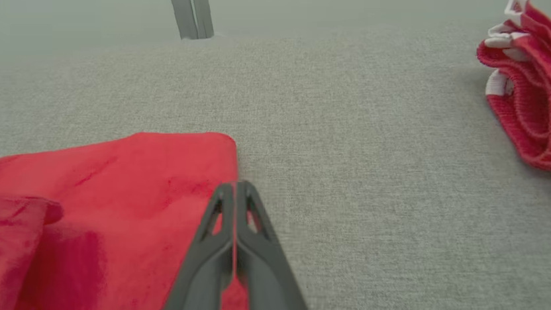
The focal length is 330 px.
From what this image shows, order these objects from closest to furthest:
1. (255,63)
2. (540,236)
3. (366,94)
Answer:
(540,236) → (366,94) → (255,63)

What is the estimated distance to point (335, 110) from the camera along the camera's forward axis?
27.2cm

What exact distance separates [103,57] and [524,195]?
0.41 metres

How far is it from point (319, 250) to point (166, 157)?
0.347ft

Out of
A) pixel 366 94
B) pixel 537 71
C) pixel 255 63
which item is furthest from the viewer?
pixel 255 63

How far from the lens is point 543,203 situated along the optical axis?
0.21m

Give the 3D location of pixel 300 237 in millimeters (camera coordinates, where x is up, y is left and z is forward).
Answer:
(-48, -14, 193)

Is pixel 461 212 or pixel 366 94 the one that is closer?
pixel 461 212

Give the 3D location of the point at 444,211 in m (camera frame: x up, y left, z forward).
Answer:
(-0.033, -0.097, 0.206)

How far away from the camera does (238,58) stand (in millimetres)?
342

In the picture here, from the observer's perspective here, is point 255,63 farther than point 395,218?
Yes

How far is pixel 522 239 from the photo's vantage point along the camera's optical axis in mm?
195

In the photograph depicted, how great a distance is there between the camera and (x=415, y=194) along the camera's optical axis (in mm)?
214

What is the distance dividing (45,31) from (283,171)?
0.76m

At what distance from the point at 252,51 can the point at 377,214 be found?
221mm

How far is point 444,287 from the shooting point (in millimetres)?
176

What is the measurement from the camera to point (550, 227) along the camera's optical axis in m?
0.20

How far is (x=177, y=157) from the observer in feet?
0.65

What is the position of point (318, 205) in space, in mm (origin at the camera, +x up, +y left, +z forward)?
(-31, -26, 209)

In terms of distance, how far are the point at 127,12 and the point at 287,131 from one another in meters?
0.59

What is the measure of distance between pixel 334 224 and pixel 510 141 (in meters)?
0.14

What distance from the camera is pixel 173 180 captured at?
18.4cm
